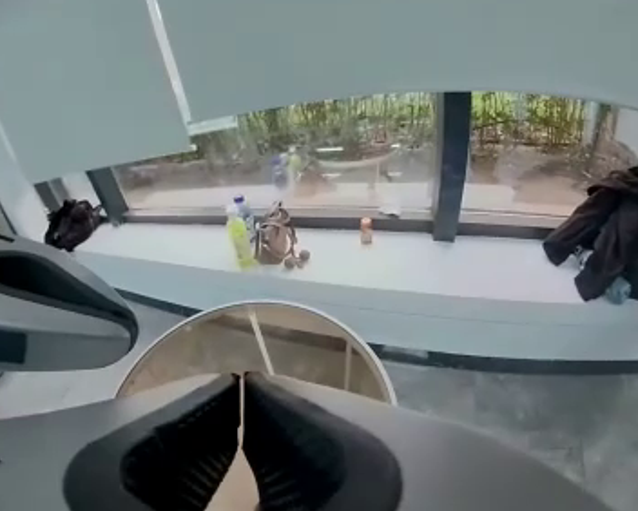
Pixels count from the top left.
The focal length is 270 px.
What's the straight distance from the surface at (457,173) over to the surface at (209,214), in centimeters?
around 108.0 cm

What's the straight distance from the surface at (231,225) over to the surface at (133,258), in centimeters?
around 63.7 cm

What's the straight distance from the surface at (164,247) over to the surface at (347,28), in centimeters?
around 115.7 cm

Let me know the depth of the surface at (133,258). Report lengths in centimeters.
around 112.5 cm

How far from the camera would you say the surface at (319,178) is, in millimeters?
around 1162 mm

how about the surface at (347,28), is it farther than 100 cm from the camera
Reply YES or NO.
NO

